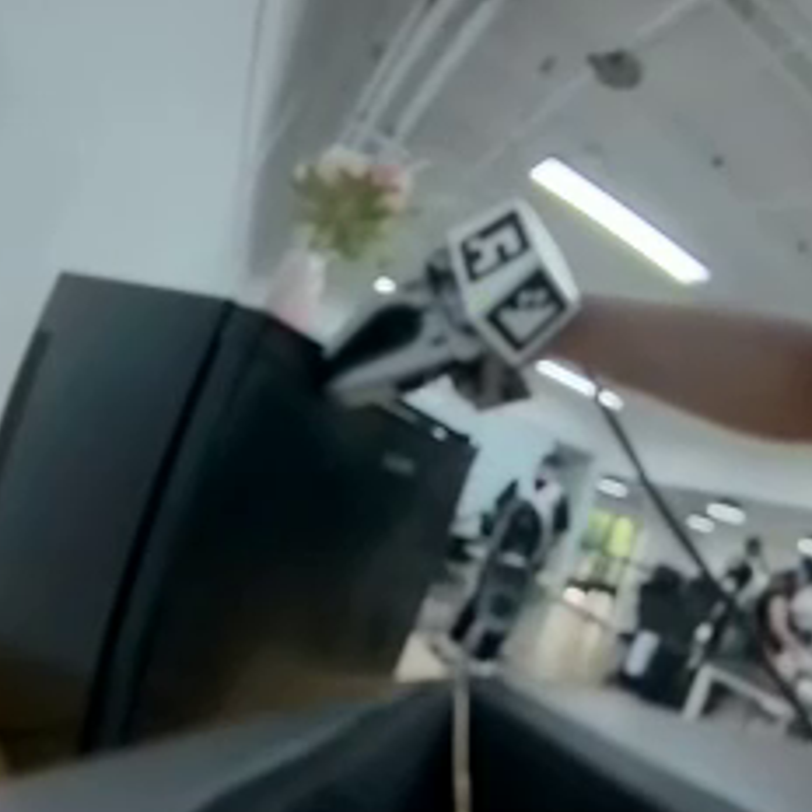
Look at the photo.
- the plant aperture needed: 12 cm
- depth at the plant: 60 cm
